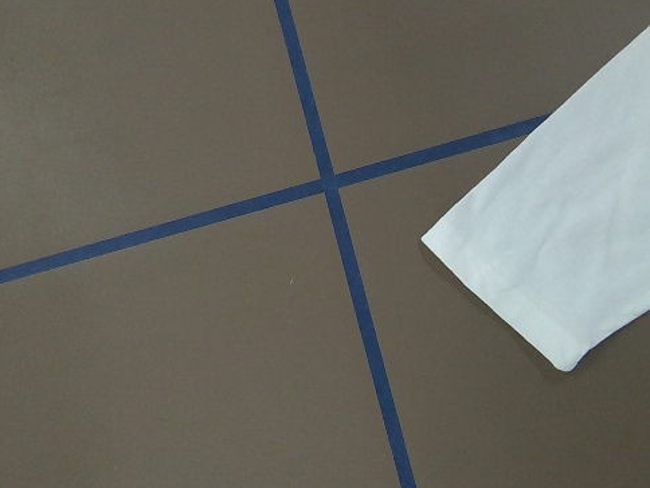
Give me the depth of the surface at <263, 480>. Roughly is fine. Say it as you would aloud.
Four hundred seventeen millimetres.
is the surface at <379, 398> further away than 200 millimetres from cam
Yes.
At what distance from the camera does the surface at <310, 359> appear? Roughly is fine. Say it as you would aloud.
Four hundred twenty-two millimetres.
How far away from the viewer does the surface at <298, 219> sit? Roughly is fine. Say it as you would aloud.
Four hundred thirty-five millimetres.
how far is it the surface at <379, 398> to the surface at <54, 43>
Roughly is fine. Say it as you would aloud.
Three hundred fifty-five millimetres.
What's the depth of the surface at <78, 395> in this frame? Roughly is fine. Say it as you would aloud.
Four hundred forty-four millimetres.
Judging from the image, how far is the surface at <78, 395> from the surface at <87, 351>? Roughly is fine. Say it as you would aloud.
Thirty-one millimetres.
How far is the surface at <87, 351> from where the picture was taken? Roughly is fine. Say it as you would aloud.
Four hundred forty-seven millimetres.
